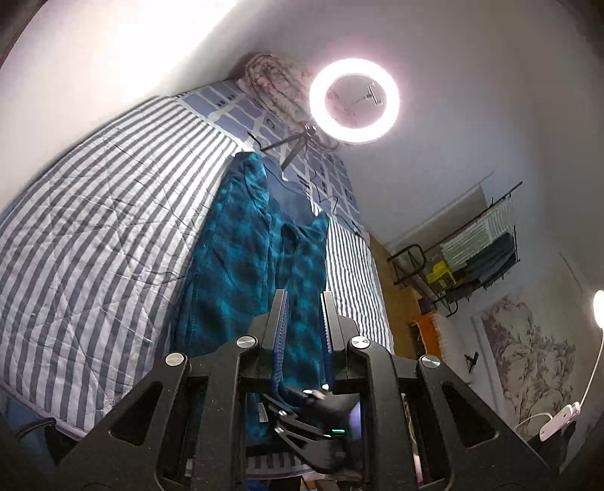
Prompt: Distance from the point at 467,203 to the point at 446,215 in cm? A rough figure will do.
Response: 33 centimeters

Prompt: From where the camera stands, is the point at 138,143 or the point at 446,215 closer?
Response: the point at 138,143

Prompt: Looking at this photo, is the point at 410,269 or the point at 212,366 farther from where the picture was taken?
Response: the point at 410,269

